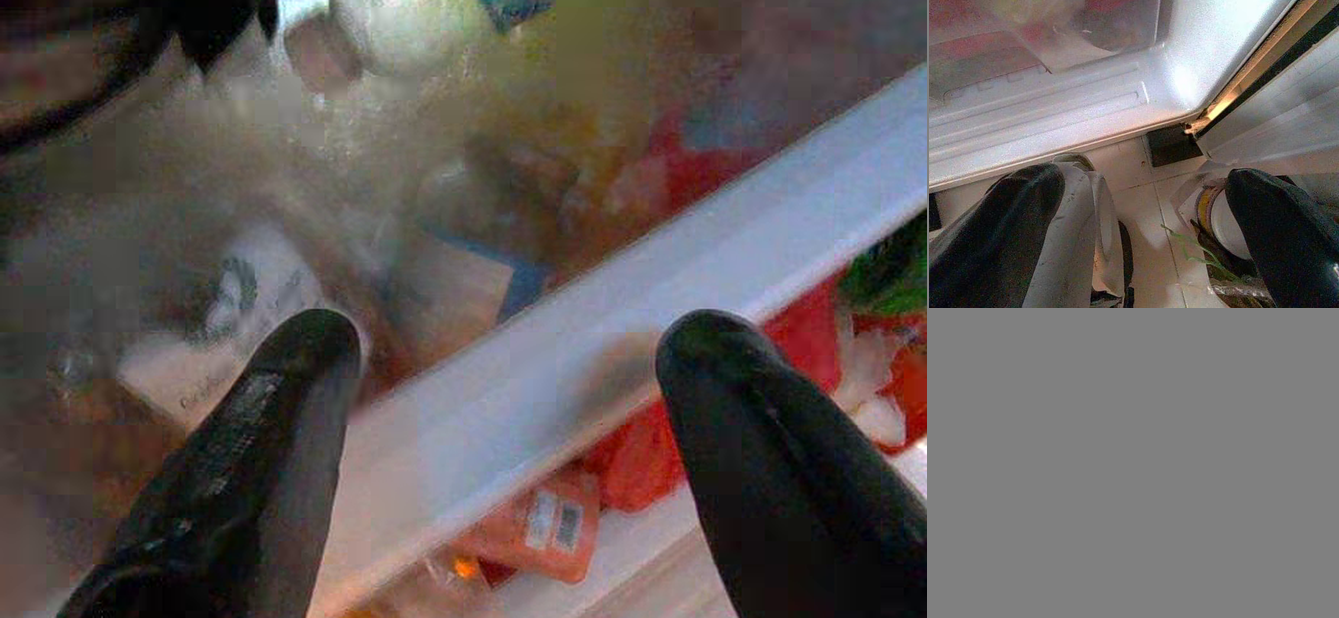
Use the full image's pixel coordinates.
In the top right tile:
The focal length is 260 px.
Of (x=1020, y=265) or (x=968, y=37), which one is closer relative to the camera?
(x=1020, y=265)

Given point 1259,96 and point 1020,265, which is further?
point 1259,96

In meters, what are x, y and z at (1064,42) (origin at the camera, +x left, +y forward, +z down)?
(0.094, 0.353, -0.150)

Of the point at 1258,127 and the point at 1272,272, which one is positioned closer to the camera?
the point at 1272,272

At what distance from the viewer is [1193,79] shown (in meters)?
0.351

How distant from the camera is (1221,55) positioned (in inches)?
9.98

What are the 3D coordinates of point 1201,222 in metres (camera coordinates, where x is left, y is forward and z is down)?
(-0.083, 0.311, 0.086)

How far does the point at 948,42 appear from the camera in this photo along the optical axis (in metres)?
0.298

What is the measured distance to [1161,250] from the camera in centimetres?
51.8

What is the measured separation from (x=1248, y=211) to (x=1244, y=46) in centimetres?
16.5

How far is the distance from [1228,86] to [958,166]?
41.1 cm

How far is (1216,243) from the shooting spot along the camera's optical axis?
0.274 metres

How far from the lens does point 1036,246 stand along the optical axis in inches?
3.12

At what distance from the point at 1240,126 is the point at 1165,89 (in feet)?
0.454

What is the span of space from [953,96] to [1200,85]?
1.241 feet

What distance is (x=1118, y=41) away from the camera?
1.229ft

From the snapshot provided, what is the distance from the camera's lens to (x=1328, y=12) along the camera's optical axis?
5.08 inches
